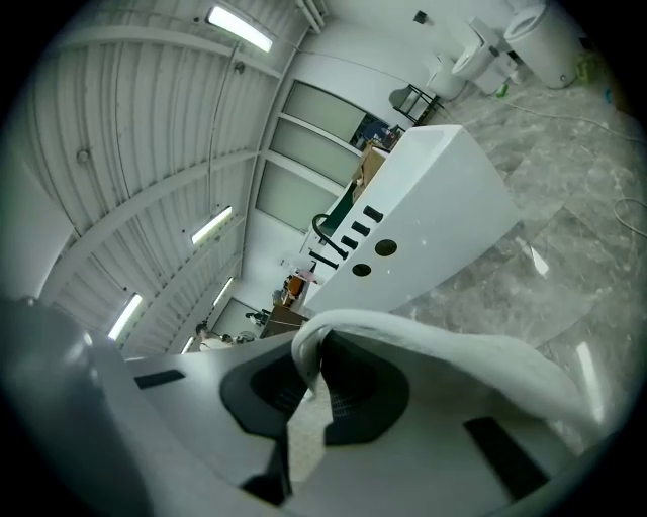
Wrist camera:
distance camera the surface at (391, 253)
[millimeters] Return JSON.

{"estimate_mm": 756}

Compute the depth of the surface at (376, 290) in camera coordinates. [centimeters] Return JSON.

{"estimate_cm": 97.6}

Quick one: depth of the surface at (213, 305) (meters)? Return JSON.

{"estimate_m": 4.519}

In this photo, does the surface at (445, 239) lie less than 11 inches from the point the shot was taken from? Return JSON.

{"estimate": false}

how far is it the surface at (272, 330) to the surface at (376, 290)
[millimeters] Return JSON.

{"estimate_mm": 2013}

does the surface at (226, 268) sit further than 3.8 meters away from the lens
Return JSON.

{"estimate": true}

